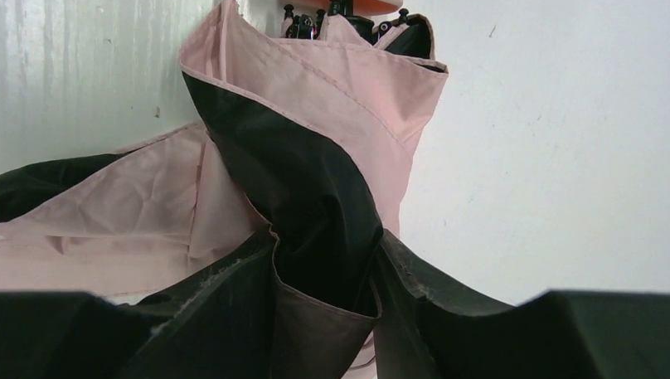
whats closer to the camera the spot at (377, 64) or the spot at (613, 57) The spot at (377, 64)
Looking from the camera, how much further away is the spot at (560, 166) than the spot at (303, 327)? (Unit: centimetres) ~14.3 centimeters
What's the depth to the spot at (283, 368)? (Unit: centimetres) ~11.8 centimeters
